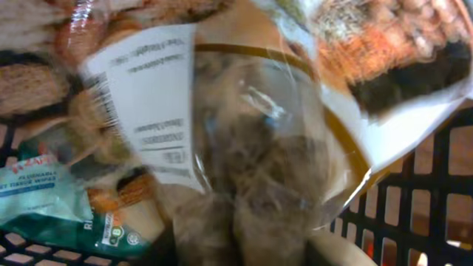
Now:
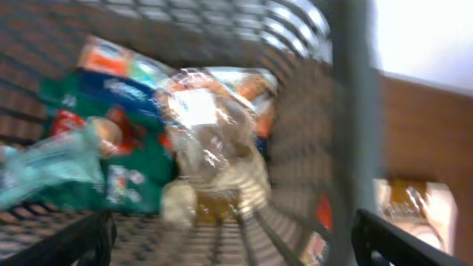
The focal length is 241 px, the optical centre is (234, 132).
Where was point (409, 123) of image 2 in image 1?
out of view
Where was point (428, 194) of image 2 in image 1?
out of view
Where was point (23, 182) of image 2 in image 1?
out of view
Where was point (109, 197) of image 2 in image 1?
[101, 238]
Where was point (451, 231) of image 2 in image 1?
out of view
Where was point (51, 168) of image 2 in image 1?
[27, 197]
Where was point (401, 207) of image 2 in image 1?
out of view
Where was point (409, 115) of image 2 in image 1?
out of view
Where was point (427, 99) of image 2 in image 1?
out of view
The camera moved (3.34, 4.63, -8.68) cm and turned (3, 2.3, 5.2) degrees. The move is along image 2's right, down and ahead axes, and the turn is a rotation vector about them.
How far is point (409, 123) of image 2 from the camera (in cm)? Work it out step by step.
Same point in image 1: out of view, so can't triangulate
Depth ≈ 45.6 cm
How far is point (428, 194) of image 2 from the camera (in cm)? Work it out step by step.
Same point in image 1: out of view, so can't triangulate
Depth ≈ 41.8 cm
